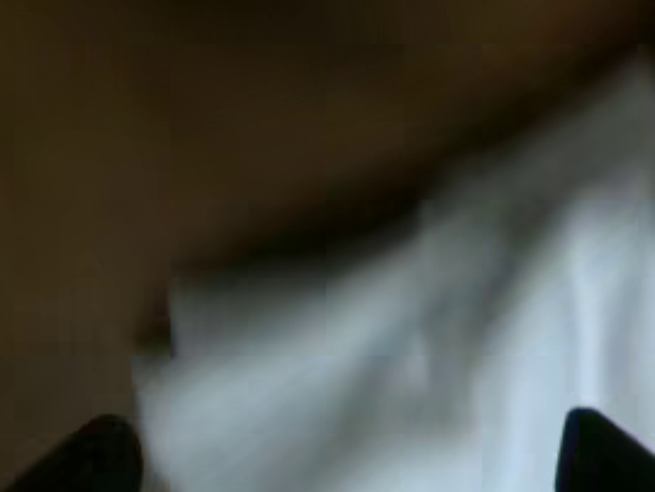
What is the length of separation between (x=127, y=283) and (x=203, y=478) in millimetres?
64

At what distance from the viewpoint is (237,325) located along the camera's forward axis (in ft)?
0.82

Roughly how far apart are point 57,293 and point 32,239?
0.060 ft

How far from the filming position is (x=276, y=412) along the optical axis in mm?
250

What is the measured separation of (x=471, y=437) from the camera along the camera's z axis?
248 millimetres

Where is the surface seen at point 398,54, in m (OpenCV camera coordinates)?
(0.023, -0.062, 0.252)

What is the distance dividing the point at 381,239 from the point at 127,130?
0.09 m

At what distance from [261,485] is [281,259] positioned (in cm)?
7.0

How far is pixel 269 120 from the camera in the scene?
251mm

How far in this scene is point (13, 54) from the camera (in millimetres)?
245

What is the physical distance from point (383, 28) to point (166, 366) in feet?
0.42

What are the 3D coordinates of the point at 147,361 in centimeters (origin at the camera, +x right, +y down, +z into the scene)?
(-5.6, 3.5, 25.1)

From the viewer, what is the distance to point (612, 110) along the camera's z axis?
25.6 centimetres

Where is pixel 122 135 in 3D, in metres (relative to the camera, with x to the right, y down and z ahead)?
(-0.065, -0.035, 0.248)

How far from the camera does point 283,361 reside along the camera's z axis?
0.25 m

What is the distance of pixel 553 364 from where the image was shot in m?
0.24

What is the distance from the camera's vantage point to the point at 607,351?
243mm

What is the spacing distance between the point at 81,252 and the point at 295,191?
0.228 ft
